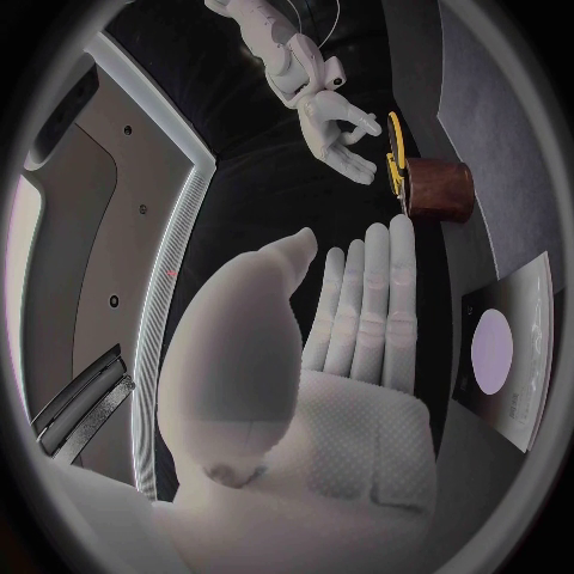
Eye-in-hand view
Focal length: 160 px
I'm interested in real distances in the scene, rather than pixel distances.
Distance from pixel <292, 120> to pixel <284, 166>?
=> Measured in 3D, the distance from pixel <284, 166> to pixel <292, 120> is 0.431 meters.
What distance is there between pixel <264, 242> and pixel <208, 237>?
=> The distance separating pixel <264, 242> and pixel <208, 237> is roughly 0.579 meters.
depth from camera for pixel <208, 237>
=> From the viewpoint of this photo, pixel <208, 237> is 1.155 meters away.
For this image, determine the depth of pixel <280, 182>.
=> The estimated depth of pixel <280, 182> from the camera is 0.949 meters.
How far is pixel <159, 299> from where the picture was taken?
=> Looking through the camera, pixel <159, 299> is about 1.087 meters away.
